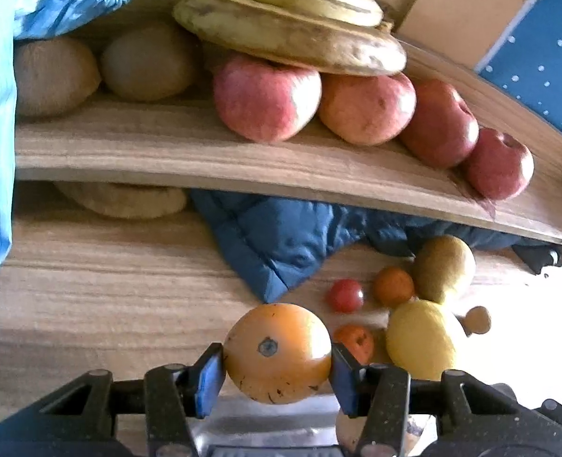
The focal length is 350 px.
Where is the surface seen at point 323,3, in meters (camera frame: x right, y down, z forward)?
(0.023, -0.125, 0.162)

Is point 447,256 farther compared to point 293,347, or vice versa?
point 447,256

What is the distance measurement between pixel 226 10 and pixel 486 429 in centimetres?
19.2

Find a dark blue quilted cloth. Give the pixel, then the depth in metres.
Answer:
(273,242), 0.222 metres

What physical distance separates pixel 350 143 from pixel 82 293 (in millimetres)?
205

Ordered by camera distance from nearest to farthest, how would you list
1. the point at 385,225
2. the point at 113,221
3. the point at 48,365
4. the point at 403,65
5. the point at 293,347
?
the point at 293,347 < the point at 48,365 < the point at 403,65 < the point at 113,221 < the point at 385,225

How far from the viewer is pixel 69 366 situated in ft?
0.527

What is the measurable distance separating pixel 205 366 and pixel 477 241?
11.61 inches

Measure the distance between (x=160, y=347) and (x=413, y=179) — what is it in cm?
20.8

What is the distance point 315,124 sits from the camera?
0.238 meters

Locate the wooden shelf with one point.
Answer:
[188, 153]

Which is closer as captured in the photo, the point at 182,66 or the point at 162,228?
the point at 182,66

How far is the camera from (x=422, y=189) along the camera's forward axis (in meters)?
0.242

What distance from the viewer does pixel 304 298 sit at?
23.7 cm

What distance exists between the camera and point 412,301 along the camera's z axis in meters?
0.221

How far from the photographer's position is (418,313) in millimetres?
208

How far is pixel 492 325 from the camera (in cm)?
28.4

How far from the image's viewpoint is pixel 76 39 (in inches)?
6.25

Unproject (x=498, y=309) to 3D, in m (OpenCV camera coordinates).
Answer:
(0.224, 0.077, 0.299)
